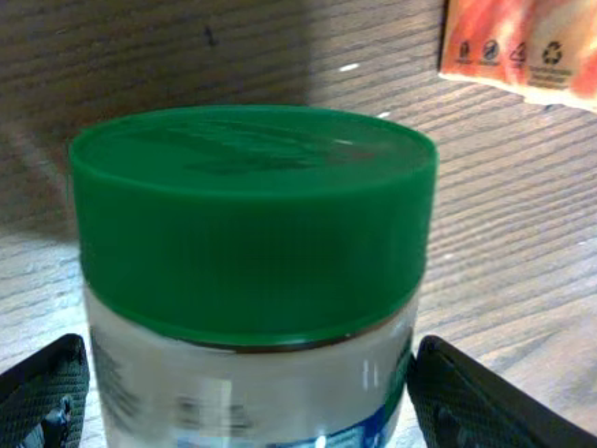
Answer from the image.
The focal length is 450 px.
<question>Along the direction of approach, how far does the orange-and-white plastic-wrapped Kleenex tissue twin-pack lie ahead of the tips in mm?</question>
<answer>About 24 mm, forward only.</answer>
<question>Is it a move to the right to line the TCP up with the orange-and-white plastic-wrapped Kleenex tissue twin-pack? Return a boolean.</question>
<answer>True</answer>
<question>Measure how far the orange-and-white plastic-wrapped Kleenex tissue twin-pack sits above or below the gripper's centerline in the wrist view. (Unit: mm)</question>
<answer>Go 66 mm up.</answer>
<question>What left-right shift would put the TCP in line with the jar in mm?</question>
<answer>Roughly 2 mm left for the jar.</answer>
